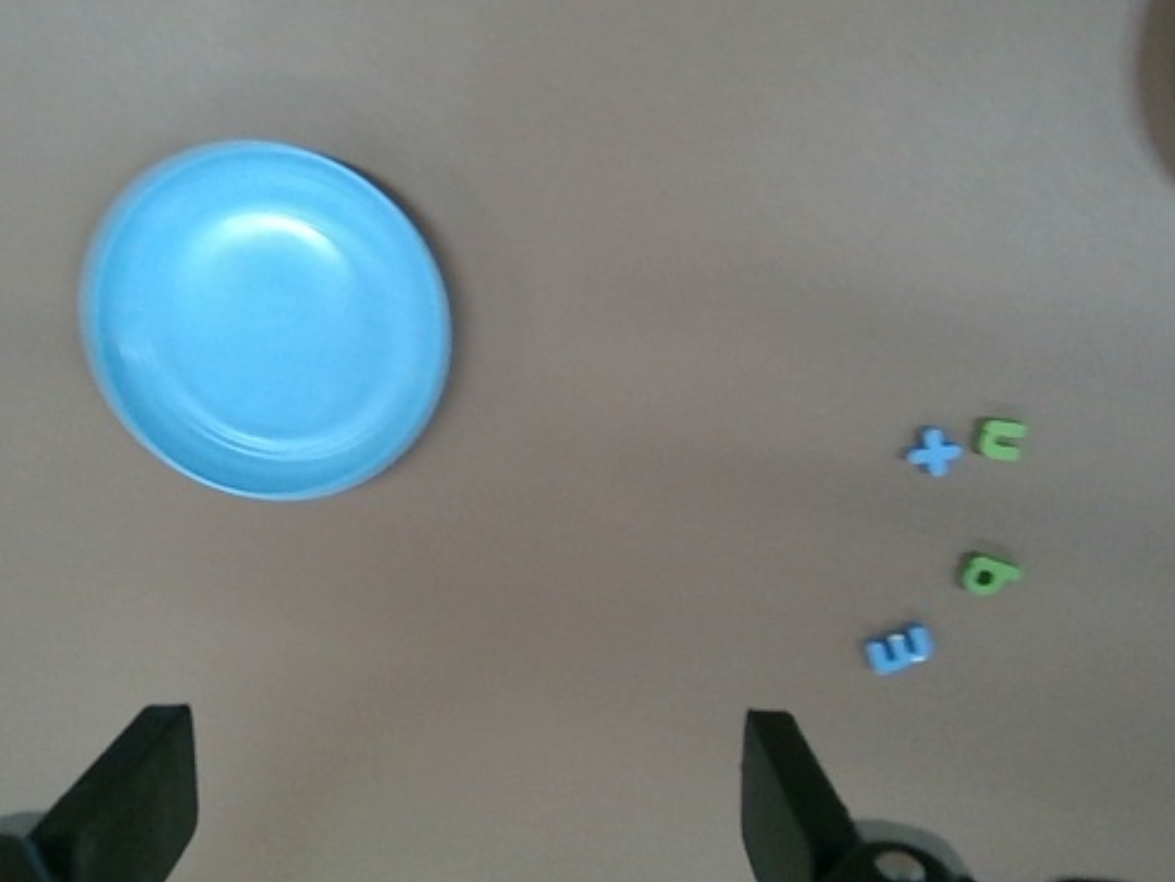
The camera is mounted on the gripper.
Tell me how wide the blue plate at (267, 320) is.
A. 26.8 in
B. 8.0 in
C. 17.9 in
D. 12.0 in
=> B.
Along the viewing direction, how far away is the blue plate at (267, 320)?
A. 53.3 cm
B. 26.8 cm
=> A.
